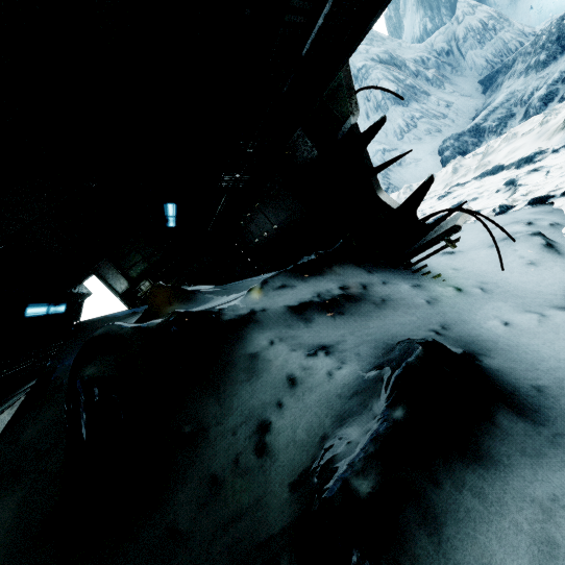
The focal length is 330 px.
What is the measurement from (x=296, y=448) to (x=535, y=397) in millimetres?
1204

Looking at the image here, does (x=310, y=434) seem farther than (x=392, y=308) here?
No

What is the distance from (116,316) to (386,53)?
28.0 meters

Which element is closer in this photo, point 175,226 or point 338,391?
point 338,391

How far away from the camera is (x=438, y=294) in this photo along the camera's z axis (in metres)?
2.72

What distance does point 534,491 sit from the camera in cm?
106

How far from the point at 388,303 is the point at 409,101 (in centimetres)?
2449

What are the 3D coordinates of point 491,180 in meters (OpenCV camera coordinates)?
(5.83, -2.81, 9.10)

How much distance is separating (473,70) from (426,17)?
754 inches

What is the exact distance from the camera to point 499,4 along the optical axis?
31.0 metres

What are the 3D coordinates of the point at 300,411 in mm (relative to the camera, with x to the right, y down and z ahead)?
(86, 600, 1525)

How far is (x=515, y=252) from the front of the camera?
333 cm

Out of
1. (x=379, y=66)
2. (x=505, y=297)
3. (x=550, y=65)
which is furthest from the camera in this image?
(x=379, y=66)

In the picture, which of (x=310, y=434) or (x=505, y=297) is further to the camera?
(x=505, y=297)

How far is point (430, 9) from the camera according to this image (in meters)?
36.1

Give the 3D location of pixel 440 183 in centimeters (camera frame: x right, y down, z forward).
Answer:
(702, -433, 1460)

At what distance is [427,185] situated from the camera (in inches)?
108

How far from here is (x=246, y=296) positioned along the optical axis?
247 centimetres

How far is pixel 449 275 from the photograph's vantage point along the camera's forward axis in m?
3.14

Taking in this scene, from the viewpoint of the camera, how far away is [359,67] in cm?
2398

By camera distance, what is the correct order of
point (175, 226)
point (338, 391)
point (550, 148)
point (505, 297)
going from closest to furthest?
point (338, 391)
point (505, 297)
point (175, 226)
point (550, 148)

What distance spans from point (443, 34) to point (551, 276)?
31864mm

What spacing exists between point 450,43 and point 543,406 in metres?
32.3
